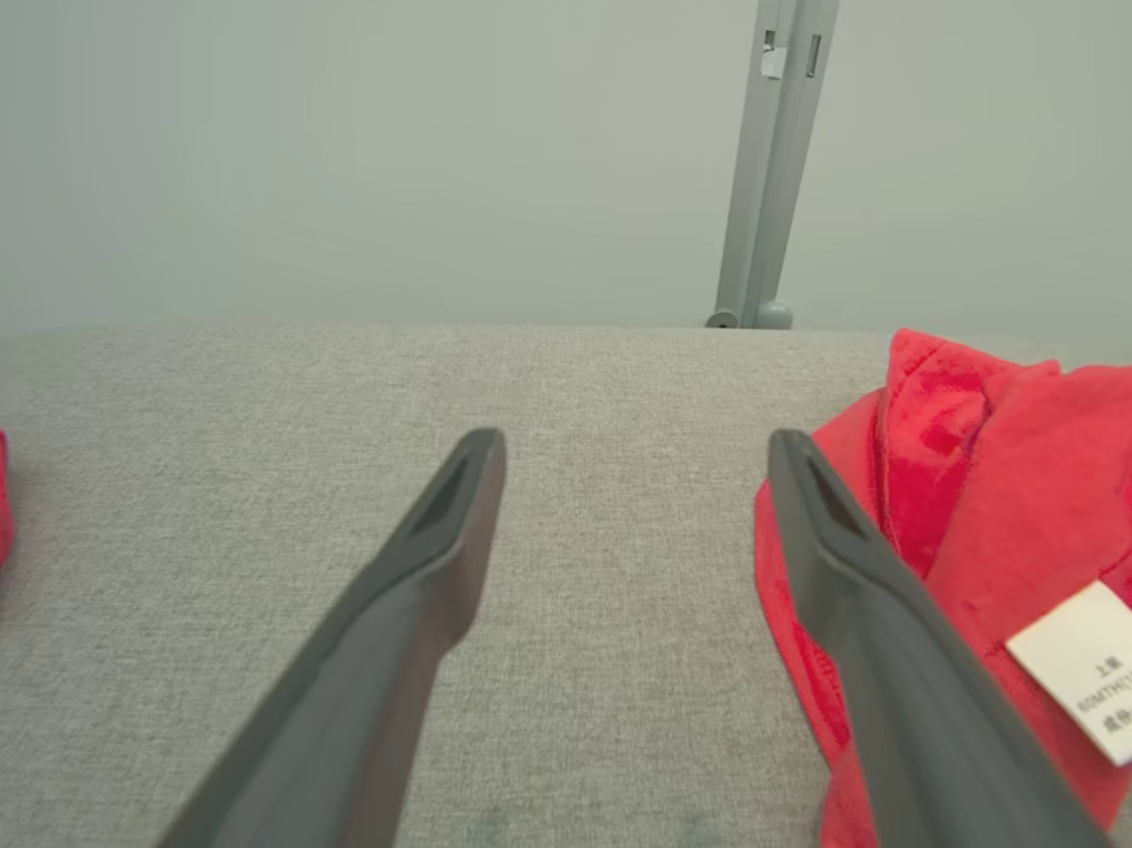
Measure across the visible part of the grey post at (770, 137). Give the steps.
Real span ≈ 7.0 cm
Edges: (739, 132), (809, 143)
Span in the image = √((809 − 739)² + (143 − 132)²) = 71 px
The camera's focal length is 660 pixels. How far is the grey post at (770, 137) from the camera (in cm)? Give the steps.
Depth = focal length × real span ÷ span in the image = 660 × 7.0 ÷ 71 = 65.1 cm
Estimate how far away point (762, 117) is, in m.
0.60
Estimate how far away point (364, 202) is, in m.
0.62
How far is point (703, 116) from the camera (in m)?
0.60
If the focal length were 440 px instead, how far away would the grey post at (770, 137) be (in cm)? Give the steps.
Depth = focal length × real span ÷ span in the image = 440 × 7.0 ÷ 71 = 43.4 cm
